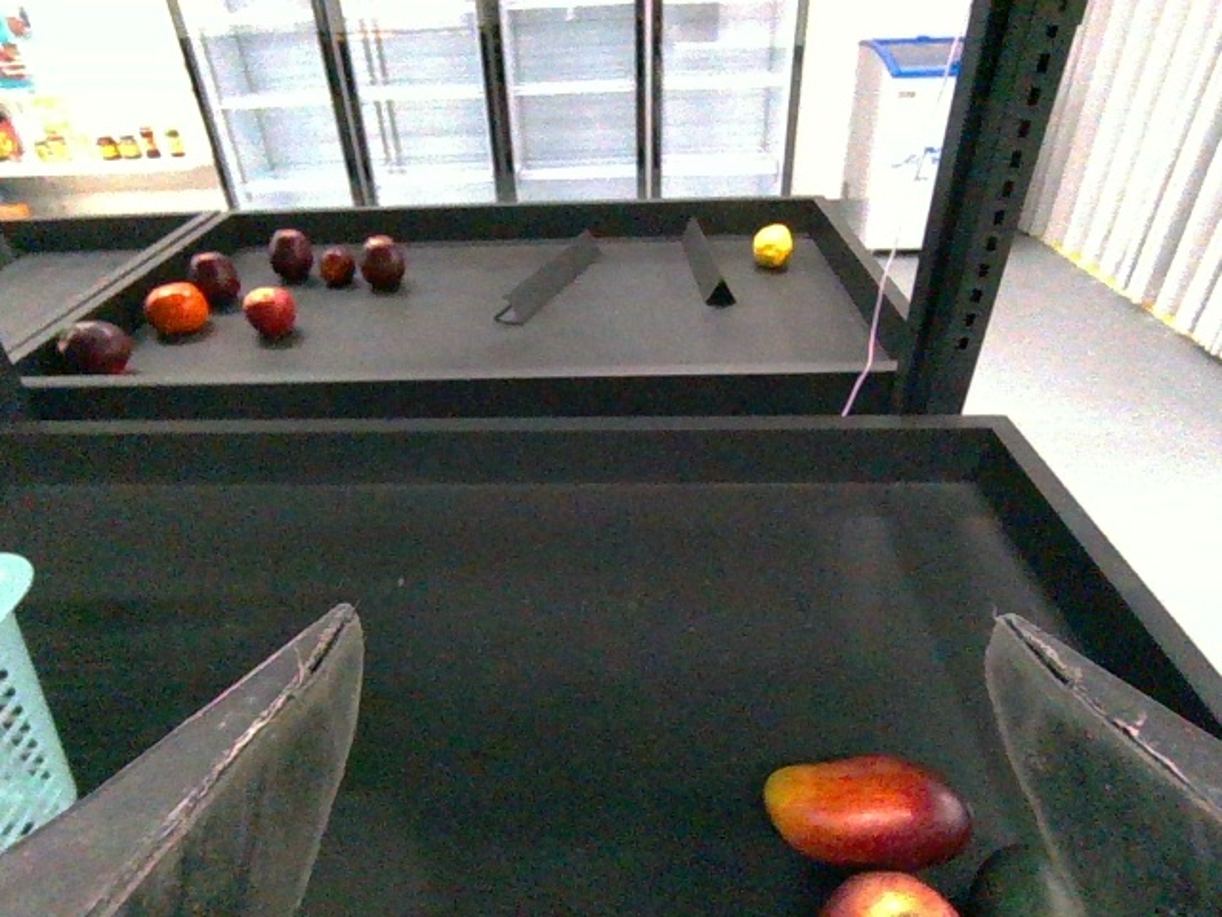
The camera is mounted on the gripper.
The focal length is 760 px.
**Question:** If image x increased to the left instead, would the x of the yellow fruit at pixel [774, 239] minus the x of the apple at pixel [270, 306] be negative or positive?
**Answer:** negative

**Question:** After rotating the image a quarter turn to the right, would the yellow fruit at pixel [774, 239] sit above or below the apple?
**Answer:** below

